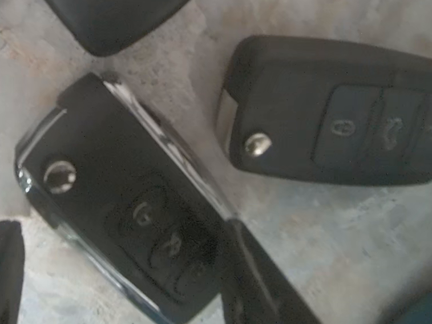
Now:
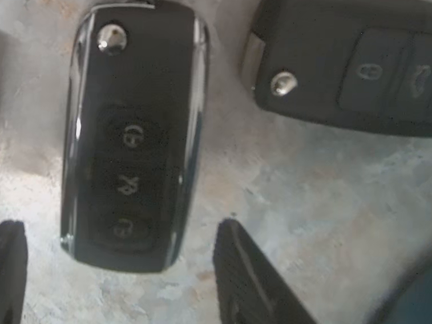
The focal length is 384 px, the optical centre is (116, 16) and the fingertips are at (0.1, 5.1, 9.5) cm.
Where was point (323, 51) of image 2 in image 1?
[297, 110]
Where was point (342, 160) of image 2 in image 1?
[318, 206]
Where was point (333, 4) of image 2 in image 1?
[305, 62]
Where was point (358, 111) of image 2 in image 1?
[333, 167]
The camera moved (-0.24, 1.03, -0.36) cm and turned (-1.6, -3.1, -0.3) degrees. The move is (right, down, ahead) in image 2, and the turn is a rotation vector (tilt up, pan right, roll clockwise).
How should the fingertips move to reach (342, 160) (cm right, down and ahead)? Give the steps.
Same point in image 1: (318, 206)
Lens distortion: small
Without the rotation = (318, 206) rotated by (1.6, 3.1, 0.3) degrees = (341, 199)
Parallax in y = 199 - 160 = 39 px
Pixels from centre = 199 - 16 = 183 px
Depth = (focal length * move down - pixels from centre * move ahead) / parallax = (384 * 1.03 - 183 * (-0.36)) / 39 = (395.52 - (-65.88)) / 39 = 461.4 / 39 = 11.8 cm
Right of the camera ~ 7.0 cm
Down from the camera ~ 4.1 cm
From the fingertips = (right, down, depth) - fingertips = (7.0, 4.1, 11.8) - (0.1, 5.1, 9.5) = (6.9, -1.0, 2.3) cm
Between the fingers? no
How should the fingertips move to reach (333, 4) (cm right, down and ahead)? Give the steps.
Same point in image 1: (305, 62)
Lens distortion: small
Without the rotation = (305, 62) rotated by (1.6, 3.1, 0.3) degrees = (331, 53)
Parallax in y = 53 - 4 = 49 px
Pixels from centre = 53 - 16 = 37 px
Depth = (focal length * move down - pixels from centre * move ahead) / parallax = (384 * 1.03 - 37 * (-0.36)) / 49 = (395.52 - (-13.32)) / 49 = 408.84 / 49 = 8.3 cm
Right of the camera = (x - centre x) * depth / focal length = (333 - 116) * 8.3 / 384 = 4.7 cm
Down from the camera = (y - centre y) * depth / focal length = (4 - 16) * 8.3 / 384 = -0.3 cm
From the fingertips = (right, down, depth) - fingertips = (4.7, -0.3, 8.3) - (0.1, 5.1, 9.5) = (4.6, -5.4, -1.2) cm
Between the fingers? no
